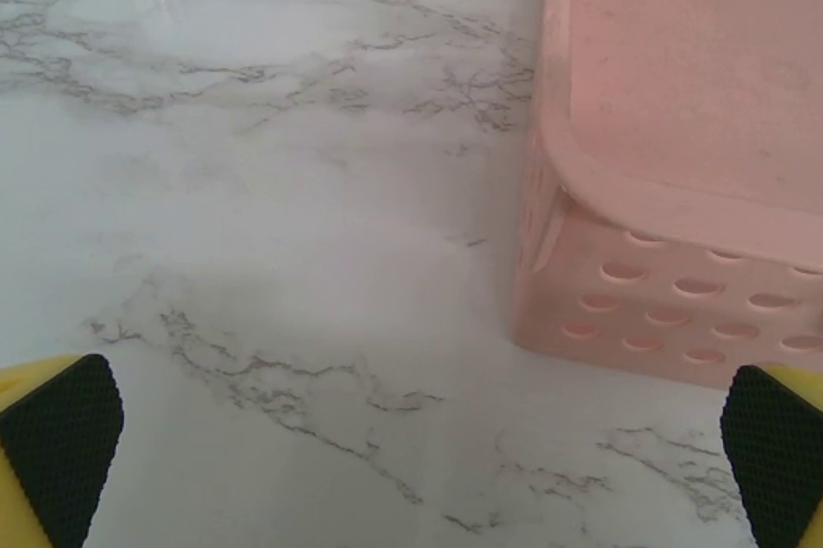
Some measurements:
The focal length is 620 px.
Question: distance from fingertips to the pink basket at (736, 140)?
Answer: 6.7 in.

